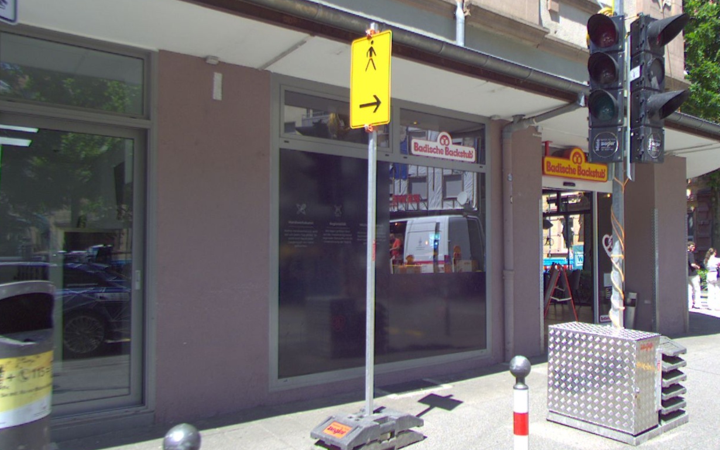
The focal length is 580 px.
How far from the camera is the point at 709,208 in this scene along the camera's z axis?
96.5 ft

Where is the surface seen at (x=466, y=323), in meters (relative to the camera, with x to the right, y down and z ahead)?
(1.24, 1.10, 6.64)

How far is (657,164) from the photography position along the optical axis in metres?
9.08

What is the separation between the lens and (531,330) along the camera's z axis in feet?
29.3

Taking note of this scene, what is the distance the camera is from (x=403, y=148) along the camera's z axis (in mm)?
6289

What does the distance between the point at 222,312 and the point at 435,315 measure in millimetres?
2409

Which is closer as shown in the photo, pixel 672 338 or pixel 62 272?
pixel 62 272

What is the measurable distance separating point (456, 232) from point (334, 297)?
1.99 meters

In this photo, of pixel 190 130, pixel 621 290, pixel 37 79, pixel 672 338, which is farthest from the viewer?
pixel 621 290

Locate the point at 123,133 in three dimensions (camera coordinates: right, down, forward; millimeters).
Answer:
(-1837, -691, 4786)

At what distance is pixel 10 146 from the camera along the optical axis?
9.51 m

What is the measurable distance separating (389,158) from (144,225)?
258 cm

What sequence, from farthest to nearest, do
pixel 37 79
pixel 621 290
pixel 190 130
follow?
pixel 621 290 > pixel 37 79 > pixel 190 130

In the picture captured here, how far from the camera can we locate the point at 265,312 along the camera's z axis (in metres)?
5.37

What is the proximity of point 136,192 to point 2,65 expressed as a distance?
1.87 m

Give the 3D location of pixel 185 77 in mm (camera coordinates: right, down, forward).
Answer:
(-1460, -1198, 5104)

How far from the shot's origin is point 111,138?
4.74 meters

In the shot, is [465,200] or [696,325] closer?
[465,200]

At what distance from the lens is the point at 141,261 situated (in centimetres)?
482

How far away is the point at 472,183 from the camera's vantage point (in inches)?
269

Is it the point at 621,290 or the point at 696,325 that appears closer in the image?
the point at 621,290

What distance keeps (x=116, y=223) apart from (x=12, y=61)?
6.14ft

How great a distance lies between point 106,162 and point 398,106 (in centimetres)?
326
